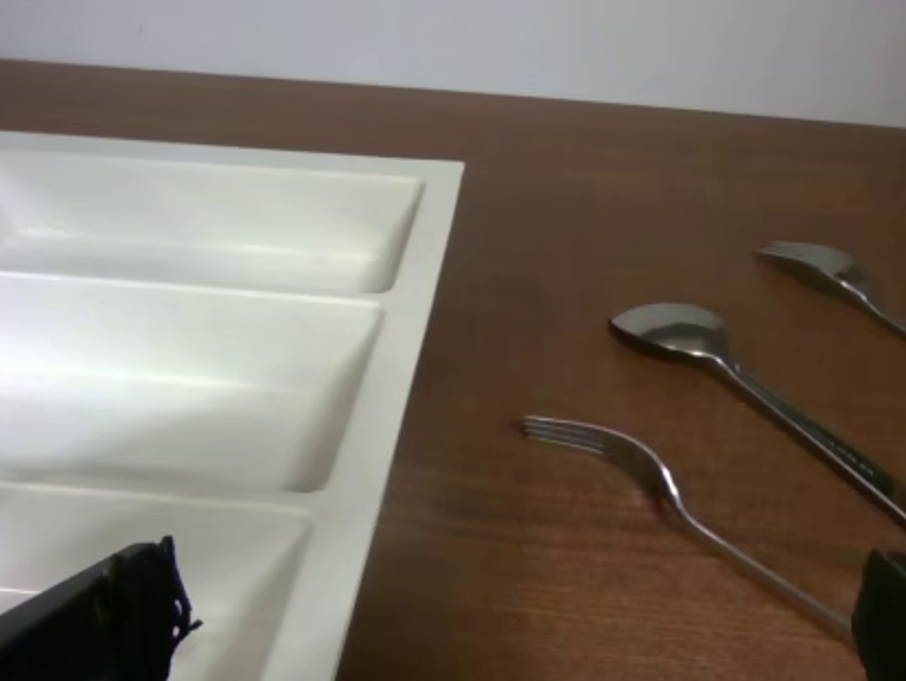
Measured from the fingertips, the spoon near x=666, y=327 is two hundred seventy-seven millimetres away.
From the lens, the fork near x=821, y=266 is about three hundred ninety-nine millimetres away.
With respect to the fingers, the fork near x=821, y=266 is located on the right.
